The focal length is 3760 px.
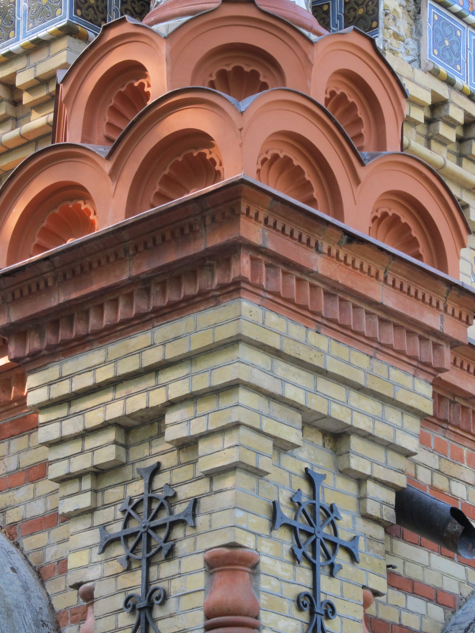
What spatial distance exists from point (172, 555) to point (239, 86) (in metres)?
2.93

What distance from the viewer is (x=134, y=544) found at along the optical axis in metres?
15.5

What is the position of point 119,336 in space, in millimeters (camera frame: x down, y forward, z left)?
(86, 16279, 513)

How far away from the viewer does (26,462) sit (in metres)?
17.3

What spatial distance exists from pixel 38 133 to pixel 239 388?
392 centimetres

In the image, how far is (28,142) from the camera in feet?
62.4

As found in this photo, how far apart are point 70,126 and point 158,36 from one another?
0.80 meters

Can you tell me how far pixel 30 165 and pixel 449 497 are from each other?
2.55m

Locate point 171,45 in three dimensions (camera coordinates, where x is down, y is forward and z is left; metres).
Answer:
(-1.22, 16.92, 0.30)

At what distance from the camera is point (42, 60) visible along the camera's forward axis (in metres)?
18.9

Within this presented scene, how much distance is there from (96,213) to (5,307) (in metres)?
0.64

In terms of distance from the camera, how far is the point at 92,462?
16.1m

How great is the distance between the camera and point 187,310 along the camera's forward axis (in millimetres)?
15863

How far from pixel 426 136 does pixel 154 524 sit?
15.3 feet

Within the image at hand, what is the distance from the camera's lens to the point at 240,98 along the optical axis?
17396 millimetres

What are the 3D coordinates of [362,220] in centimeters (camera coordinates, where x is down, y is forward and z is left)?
(-43, 1684, -56)

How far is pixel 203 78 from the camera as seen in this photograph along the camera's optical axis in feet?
56.1

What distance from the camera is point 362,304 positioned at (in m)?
16.5
